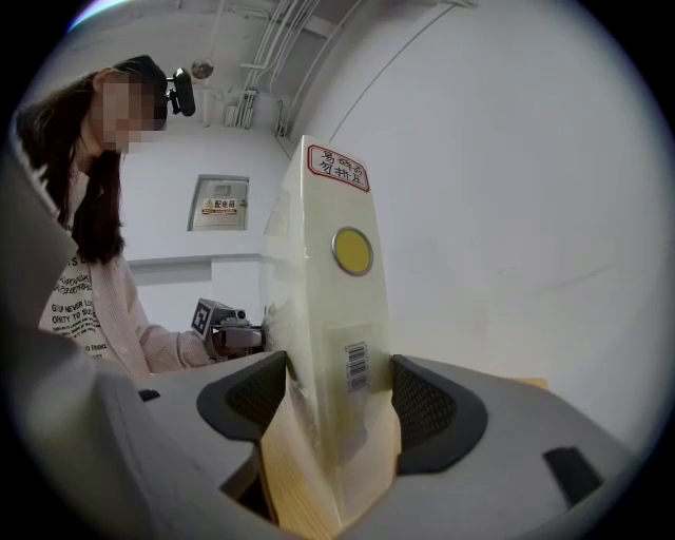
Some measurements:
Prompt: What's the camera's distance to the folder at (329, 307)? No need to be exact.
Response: About 7 centimetres.

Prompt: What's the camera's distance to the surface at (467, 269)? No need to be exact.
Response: About 39 centimetres.

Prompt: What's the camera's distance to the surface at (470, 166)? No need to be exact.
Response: About 33 centimetres.

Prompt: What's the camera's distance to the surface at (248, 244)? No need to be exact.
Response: About 105 centimetres.

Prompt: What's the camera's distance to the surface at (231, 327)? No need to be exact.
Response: About 22 centimetres.

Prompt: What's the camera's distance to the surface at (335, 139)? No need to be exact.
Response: About 83 centimetres.

